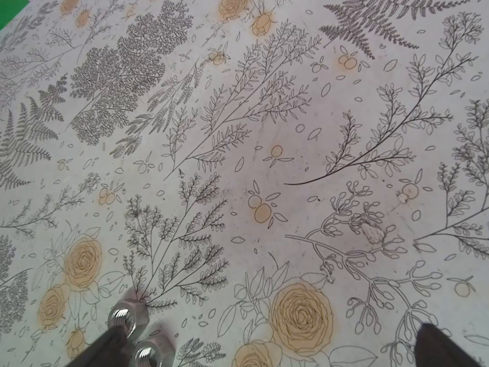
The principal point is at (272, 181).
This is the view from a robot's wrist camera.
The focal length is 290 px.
Operator: what's the x/y/z offset of the silver nut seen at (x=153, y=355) from the fingertips in mm? camera axes: x right, y forward, z up
Robot: (-82, 105, -63)
